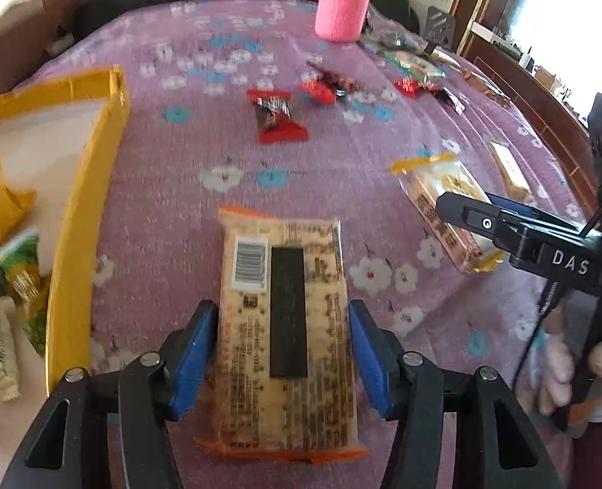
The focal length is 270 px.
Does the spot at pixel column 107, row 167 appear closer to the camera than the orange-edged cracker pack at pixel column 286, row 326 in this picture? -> No.
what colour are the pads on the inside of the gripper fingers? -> blue
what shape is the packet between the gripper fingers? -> it's a rectangle, taller than it is wide.
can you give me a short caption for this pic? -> gripper around a packaged snack
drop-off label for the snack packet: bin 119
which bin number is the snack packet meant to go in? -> it's meant to go in bin 119.
